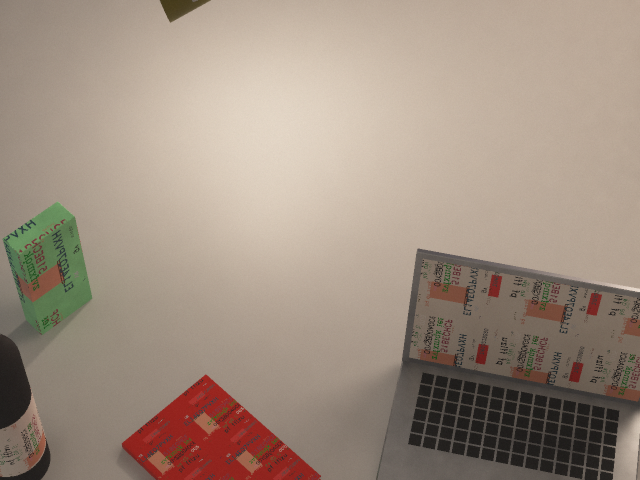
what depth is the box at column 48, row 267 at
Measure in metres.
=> Roughly 1.75 m.
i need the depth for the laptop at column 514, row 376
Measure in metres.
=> Roughly 1.77 m.
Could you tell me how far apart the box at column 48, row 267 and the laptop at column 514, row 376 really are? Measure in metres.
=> Roughly 0.63 m.
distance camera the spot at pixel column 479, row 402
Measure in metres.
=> Roughly 1.76 m.
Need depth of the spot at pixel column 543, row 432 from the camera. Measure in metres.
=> Roughly 1.73 m.
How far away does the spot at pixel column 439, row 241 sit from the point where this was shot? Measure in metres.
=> Roughly 1.94 m.
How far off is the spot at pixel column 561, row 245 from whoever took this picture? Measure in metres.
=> Roughly 1.94 m.
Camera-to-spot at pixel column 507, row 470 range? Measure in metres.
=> Roughly 1.70 m.
